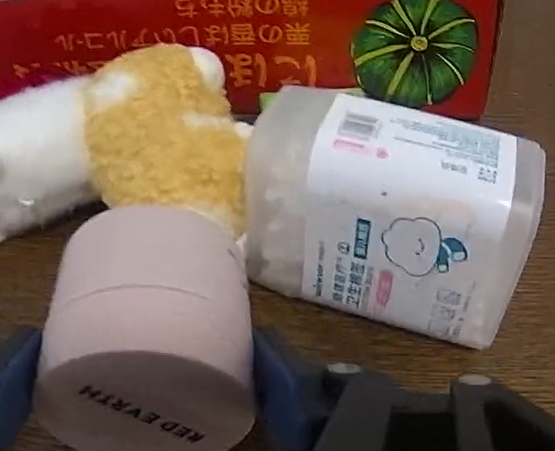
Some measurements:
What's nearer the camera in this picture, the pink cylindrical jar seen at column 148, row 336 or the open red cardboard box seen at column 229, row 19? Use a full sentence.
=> In the depth comparison of the pink cylindrical jar seen at column 148, row 336 and the open red cardboard box seen at column 229, row 19, the closer one is the pink cylindrical jar.
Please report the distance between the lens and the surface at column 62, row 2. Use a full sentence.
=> Seen from the camera, the surface at column 62, row 2 lies at a depth of 25.3 cm.
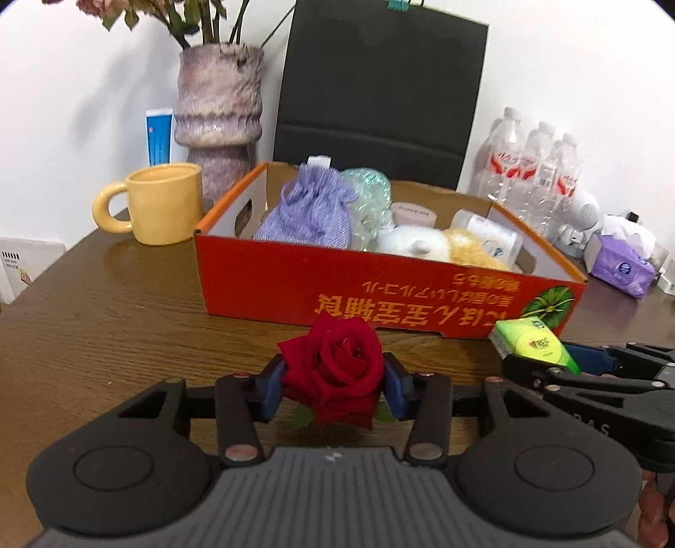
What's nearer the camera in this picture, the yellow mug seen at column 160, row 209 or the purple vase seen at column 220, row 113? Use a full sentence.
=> In the depth comparison of the yellow mug seen at column 160, row 209 and the purple vase seen at column 220, row 113, the closer one is the yellow mug.
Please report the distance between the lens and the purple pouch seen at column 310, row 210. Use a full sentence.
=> Seen from the camera, the purple pouch seen at column 310, row 210 lies at a depth of 27.1 cm.
